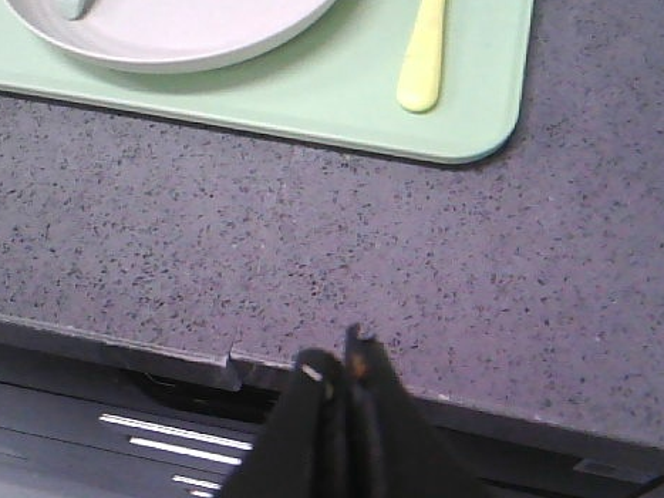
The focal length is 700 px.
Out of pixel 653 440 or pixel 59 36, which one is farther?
pixel 59 36

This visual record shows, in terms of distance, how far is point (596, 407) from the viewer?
29.8cm

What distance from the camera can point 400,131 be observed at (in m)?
0.37

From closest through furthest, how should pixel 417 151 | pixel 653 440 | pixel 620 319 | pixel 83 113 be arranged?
1. pixel 653 440
2. pixel 620 319
3. pixel 417 151
4. pixel 83 113

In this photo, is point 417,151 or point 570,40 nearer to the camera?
point 417,151

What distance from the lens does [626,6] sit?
407 millimetres

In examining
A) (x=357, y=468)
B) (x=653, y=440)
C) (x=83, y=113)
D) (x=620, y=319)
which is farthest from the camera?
(x=83, y=113)

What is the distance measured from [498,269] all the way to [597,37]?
0.536ft

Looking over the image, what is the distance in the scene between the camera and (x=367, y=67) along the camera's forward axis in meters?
0.39

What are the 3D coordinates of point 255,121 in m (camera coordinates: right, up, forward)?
(-0.040, 0.067, 0.363)

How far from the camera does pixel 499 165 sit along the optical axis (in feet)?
1.17

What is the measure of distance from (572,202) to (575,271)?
0.123ft

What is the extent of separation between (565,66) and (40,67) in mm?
298

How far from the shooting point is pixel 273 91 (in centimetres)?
38.5

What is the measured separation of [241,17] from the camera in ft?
1.35

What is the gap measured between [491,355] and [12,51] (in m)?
0.32

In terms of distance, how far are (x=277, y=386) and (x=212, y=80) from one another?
17.6cm

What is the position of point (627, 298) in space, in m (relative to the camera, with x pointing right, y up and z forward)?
(0.133, -0.022, 0.320)

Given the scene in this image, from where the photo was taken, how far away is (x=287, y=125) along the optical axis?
36.4 centimetres

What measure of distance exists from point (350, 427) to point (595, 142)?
0.31 meters

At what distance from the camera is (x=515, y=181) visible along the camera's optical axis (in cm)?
35.2

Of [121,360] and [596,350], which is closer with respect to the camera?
[596,350]

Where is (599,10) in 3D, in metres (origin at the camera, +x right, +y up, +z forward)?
(0.156, 0.139, 0.406)
